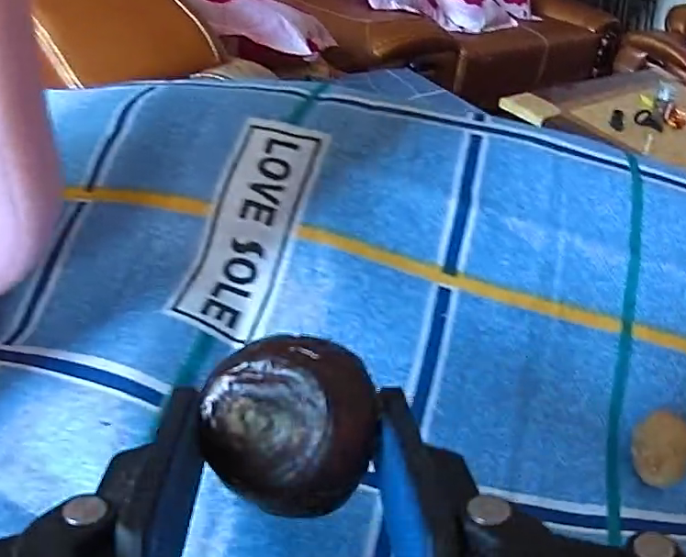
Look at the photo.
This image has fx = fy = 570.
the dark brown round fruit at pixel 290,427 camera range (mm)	102
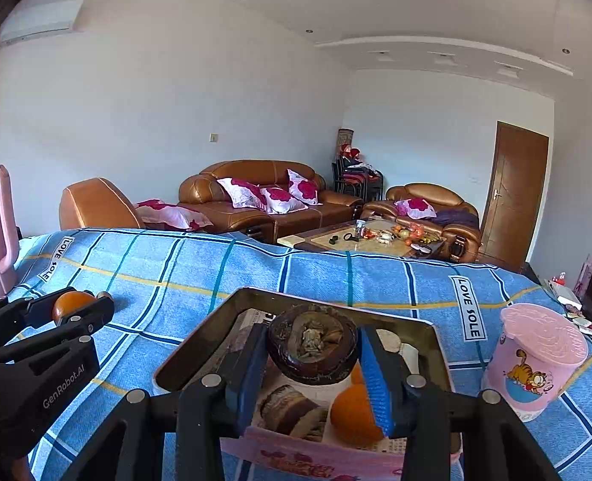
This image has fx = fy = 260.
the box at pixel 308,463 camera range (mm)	108
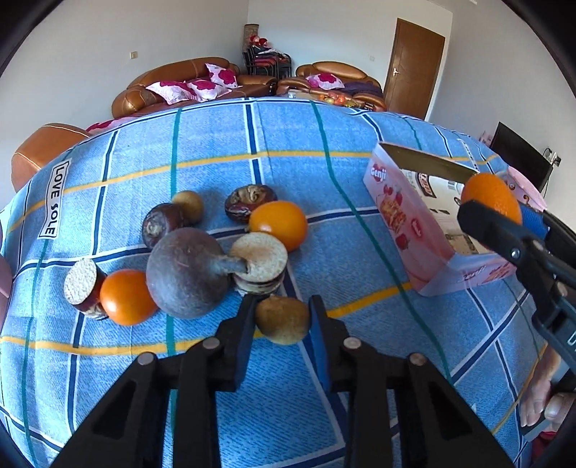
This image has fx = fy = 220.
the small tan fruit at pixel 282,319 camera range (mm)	101
